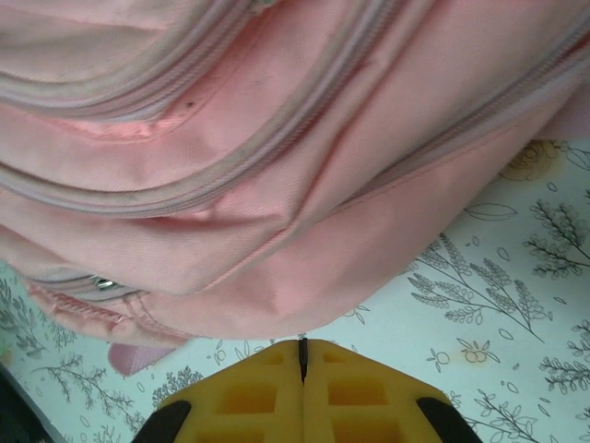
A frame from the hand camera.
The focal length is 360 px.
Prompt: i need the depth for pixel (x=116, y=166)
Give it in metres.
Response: Depth: 0.116 metres.

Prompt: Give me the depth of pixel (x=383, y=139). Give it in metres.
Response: It's roughly 0.110 metres from the lens.

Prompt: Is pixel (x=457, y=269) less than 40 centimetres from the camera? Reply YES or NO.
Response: YES

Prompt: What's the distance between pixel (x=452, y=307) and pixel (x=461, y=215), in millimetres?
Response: The distance is about 45 millimetres.

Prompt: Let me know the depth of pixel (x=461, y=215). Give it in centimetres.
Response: It's roughly 17.7 centimetres from the lens.

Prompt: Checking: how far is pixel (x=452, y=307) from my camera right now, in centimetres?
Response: Looks like 17.5 centimetres.

